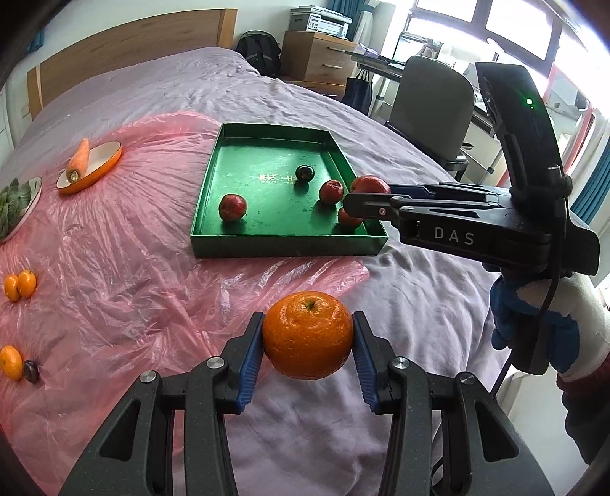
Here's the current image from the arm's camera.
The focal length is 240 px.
whats closer to the camera the apple near 371,185 or the green tray near 282,244

the apple

Distance to the spot at 393,126 exceeds distance to the chair near 431,102 by how much?

0.241 meters

Let me know the depth of the spot at 162,252.

0.221 meters

From the camera's point of view, how much farther is the spot at 184,295 than the spot at 474,193?

0.066 meters

How far is it from the chair near 431,102 over to the apple near 371,185?

1.029 meters

From the camera's viewpoint, is the spot at 183,404 closer in than the spot at 138,304? (Y/N)

Y

